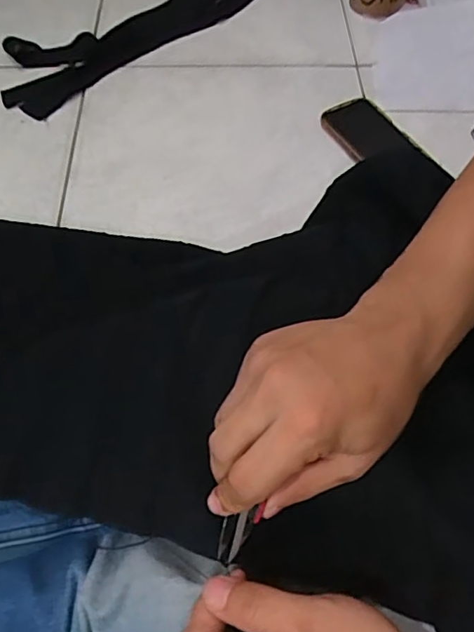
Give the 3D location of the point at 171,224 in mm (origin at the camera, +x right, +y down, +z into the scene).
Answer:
(-77, -108, 622)

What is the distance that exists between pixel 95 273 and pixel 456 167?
18.60 inches

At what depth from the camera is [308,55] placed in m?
0.79

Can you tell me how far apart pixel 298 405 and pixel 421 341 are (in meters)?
0.08

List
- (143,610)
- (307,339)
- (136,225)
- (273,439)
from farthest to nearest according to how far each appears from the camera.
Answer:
(136,225)
(143,610)
(307,339)
(273,439)

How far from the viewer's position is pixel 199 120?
2.380 feet

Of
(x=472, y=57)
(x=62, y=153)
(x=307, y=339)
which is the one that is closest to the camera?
(x=307, y=339)

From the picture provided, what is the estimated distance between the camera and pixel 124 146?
2.289 feet

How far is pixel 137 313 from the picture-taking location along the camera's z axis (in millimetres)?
603

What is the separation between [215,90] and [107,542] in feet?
2.06

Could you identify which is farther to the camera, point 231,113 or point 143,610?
point 231,113

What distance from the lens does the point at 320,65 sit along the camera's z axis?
0.79m

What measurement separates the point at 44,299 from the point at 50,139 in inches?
9.60

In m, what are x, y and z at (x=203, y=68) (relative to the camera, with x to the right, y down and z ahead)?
(-0.050, -0.368, 0.784)

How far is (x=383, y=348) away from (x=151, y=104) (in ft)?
1.96

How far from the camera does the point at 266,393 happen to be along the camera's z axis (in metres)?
0.26

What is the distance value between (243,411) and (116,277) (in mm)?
362

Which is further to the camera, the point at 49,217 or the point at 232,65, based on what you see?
the point at 232,65

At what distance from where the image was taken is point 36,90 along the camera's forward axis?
2.499 feet

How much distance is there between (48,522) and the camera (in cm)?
33.2

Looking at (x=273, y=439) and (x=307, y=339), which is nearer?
(x=273, y=439)

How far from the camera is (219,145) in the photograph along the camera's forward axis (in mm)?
693

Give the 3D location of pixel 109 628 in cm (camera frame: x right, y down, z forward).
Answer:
(-7.7, 18.7, 32.6)
